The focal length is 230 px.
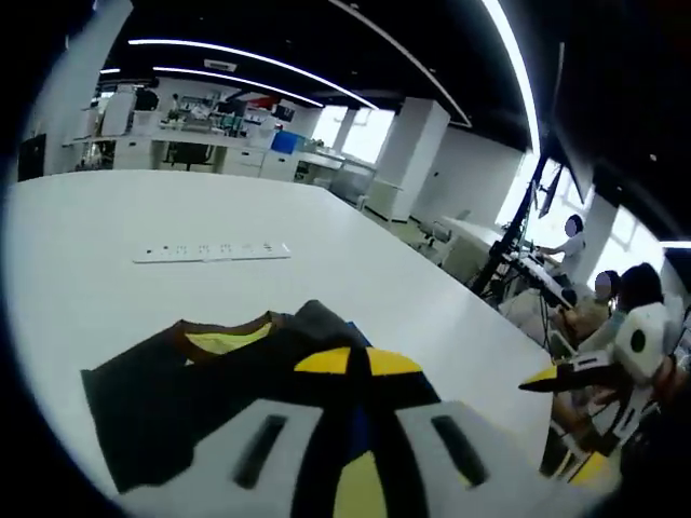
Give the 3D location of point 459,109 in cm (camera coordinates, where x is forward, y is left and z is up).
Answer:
(348.9, -205.0, 287.8)

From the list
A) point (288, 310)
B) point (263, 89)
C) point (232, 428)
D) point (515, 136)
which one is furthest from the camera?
point (263, 89)

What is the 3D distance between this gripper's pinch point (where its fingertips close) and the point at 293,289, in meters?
0.239

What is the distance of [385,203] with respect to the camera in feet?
13.030

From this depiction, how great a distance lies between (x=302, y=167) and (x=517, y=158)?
4276 millimetres

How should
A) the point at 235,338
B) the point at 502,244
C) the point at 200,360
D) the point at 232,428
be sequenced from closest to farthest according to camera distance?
1. the point at 232,428
2. the point at 200,360
3. the point at 235,338
4. the point at 502,244

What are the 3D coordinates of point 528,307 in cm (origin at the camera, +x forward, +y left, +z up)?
(119.4, -117.4, -35.0)

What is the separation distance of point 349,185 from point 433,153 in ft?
8.782

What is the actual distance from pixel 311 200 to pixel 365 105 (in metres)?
6.108

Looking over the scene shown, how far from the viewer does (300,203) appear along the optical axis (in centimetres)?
75.8

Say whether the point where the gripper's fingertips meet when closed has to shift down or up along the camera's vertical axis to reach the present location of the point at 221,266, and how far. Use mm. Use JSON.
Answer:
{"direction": "up", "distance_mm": 34}

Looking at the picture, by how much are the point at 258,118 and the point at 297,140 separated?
394.1 centimetres

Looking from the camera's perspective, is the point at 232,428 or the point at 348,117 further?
the point at 348,117

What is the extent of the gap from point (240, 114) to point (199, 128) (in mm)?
2745

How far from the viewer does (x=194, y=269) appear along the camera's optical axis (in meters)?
0.285

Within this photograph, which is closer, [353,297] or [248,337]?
[248,337]

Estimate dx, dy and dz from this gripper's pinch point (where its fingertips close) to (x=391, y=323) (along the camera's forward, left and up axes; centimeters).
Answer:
(23.3, -6.1, -6.0)

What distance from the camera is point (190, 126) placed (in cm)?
230.6

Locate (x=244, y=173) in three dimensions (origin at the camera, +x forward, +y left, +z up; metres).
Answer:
(1.991, 1.110, 0.824)

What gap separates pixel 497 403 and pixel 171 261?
55.0 centimetres

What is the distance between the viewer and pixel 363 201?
248.9cm

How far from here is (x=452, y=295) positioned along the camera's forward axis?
53.8cm

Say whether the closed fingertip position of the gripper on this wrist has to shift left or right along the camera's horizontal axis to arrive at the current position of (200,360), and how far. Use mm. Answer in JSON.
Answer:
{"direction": "left", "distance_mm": 151}

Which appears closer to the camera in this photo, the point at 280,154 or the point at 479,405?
the point at 479,405

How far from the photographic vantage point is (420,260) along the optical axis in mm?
679

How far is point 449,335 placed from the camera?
0.376 m

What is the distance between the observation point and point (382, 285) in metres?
0.459
